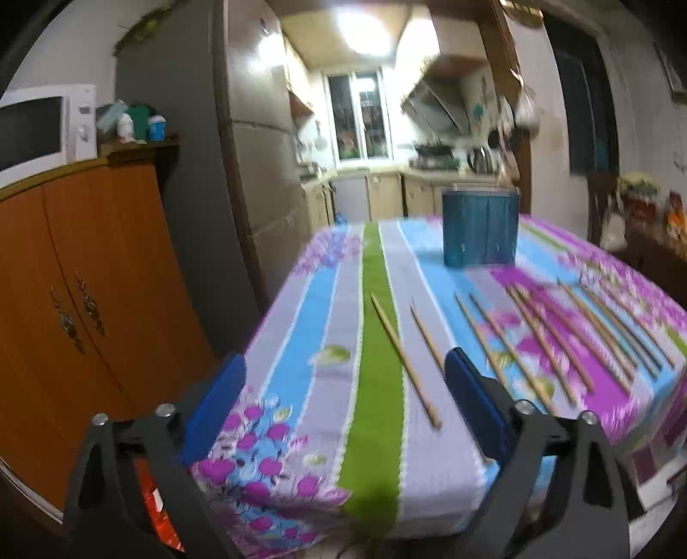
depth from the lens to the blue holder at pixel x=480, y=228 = 399 millimeters
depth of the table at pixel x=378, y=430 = 194 millimeters
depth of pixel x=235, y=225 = 745 millimeters
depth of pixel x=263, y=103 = 771 millimeters
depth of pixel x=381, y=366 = 265 millimeters
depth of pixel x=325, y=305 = 394 millimeters
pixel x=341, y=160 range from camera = 3302 millimeters
